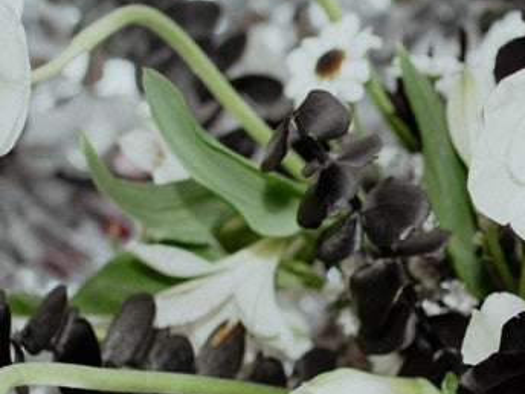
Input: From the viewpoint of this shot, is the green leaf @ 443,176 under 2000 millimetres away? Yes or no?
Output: yes
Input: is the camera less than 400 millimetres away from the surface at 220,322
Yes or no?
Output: no
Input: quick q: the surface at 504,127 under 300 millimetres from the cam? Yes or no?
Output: no
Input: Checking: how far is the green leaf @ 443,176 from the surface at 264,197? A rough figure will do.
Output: I'd say 57 millimetres.
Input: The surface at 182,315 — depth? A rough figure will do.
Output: Roughly 723 millimetres.
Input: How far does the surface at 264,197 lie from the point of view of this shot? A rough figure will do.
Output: Maybe 712 millimetres.
